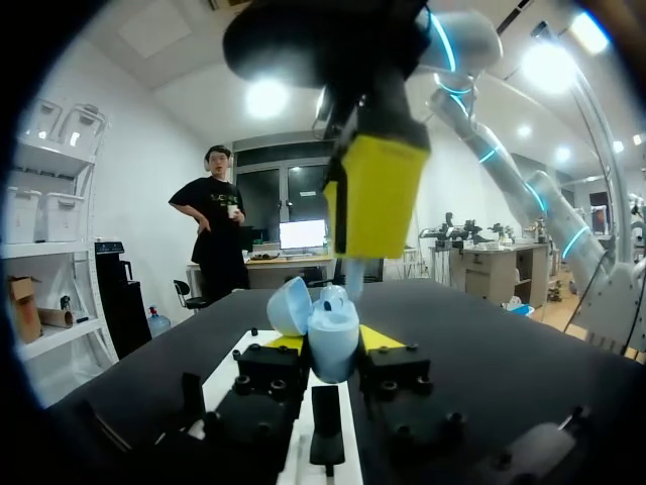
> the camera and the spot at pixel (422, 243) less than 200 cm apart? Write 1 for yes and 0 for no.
0
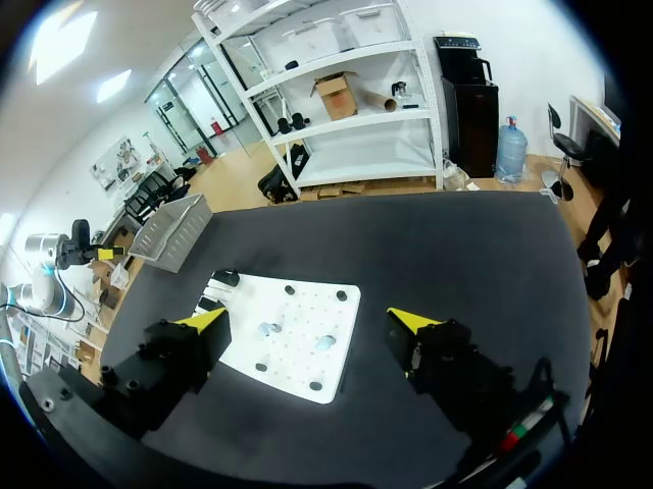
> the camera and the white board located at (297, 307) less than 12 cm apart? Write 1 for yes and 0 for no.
0
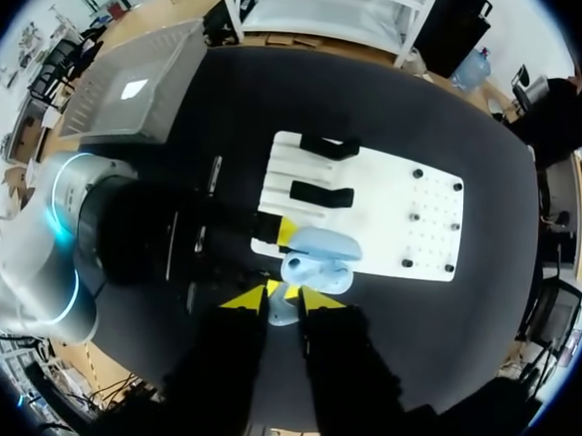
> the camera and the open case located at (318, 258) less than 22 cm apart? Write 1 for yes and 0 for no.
1
